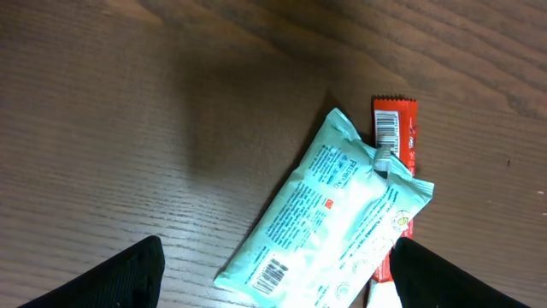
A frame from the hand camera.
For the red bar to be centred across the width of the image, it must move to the left.
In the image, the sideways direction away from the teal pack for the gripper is left.
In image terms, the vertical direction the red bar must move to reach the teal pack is down.
